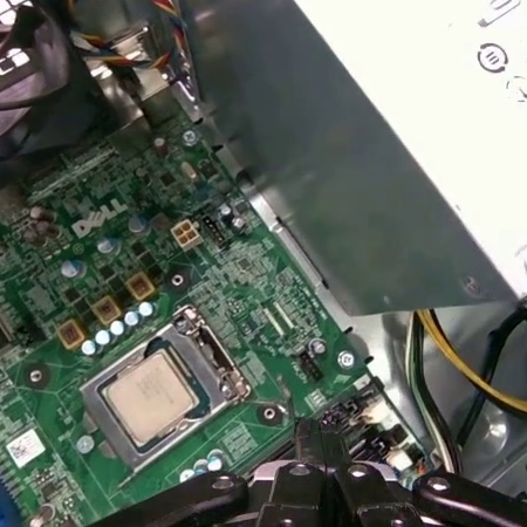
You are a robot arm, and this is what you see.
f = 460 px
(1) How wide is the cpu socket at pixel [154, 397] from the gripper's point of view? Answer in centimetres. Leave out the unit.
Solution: 4.5
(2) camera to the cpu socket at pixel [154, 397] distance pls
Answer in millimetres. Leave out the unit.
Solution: 205
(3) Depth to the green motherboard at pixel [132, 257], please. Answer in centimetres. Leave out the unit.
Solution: 22.0
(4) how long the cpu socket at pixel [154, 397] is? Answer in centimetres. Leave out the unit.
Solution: 6.4
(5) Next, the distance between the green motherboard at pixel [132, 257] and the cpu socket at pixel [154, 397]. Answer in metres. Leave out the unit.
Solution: 0.066
